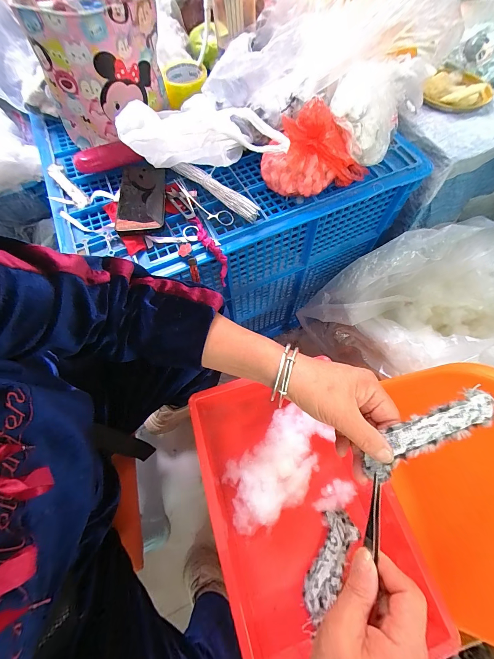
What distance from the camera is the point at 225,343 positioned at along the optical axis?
1.011ft

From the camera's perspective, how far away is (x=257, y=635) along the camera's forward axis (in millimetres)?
412

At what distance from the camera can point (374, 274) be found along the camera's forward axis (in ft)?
1.812

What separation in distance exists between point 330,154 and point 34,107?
23.51 inches

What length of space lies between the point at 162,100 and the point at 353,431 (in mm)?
664

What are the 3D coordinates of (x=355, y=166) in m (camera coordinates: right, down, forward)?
(0.178, -0.271, 0.453)

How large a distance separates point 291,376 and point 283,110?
17.02 inches

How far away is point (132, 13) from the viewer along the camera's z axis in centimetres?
40.2

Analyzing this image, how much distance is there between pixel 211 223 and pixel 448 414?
0.405m

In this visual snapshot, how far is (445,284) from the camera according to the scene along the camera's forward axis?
64.7cm

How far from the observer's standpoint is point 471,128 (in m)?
0.519

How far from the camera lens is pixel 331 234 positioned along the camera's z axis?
55.3 cm

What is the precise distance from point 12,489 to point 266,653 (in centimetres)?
41.9

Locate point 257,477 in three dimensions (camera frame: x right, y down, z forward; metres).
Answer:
(0.014, 0.208, 0.411)

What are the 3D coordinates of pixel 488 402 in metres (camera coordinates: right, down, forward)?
(0.219, 0.065, 0.268)

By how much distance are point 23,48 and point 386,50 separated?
678mm

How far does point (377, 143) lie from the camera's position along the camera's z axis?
0.437 meters

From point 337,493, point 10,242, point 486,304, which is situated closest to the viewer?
point 10,242

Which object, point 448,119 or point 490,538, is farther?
point 448,119

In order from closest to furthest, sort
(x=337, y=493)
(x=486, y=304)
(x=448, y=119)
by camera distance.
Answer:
(x=337, y=493) → (x=448, y=119) → (x=486, y=304)

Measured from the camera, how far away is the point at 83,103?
45.4cm

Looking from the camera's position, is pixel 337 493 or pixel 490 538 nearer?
pixel 490 538

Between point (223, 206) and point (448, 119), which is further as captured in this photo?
point (448, 119)
